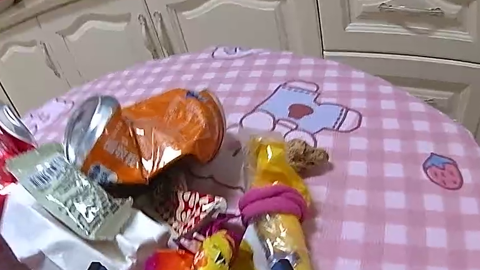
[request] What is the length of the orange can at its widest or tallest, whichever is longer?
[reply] 3.6 in.
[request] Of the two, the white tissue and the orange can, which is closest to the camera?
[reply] The white tissue.
